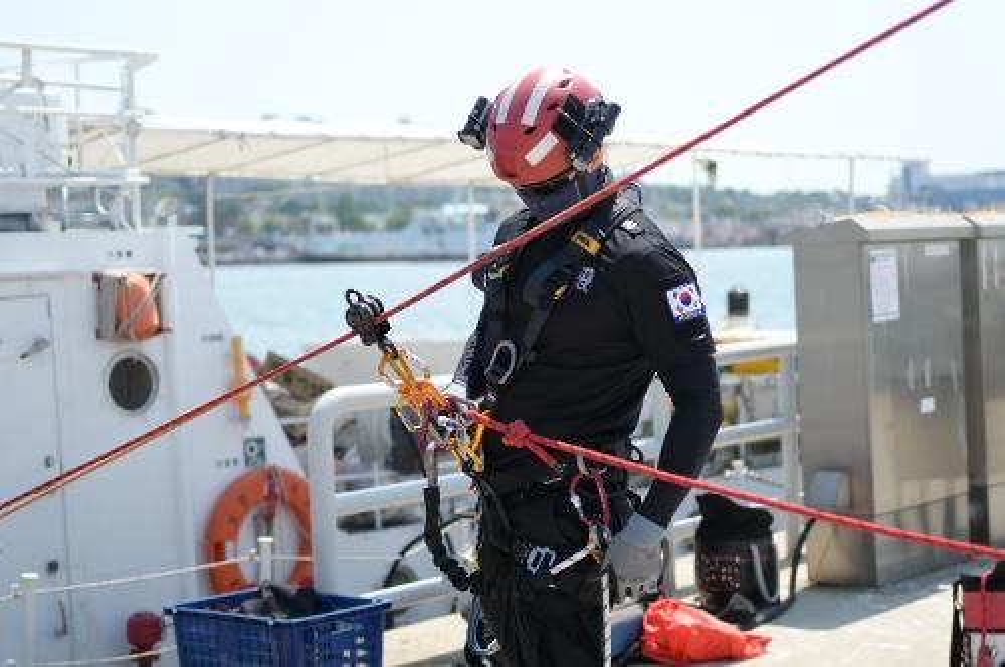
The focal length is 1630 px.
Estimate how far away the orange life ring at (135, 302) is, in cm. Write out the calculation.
Edges: (137, 273), (137, 340)
Physical size ≈ 36.2 cm
Apparent size = 340 - 273 = 67 px
Distance = focal length × physical size / apparent size = 1630 × 36.2 / 67 = 880.7 cm
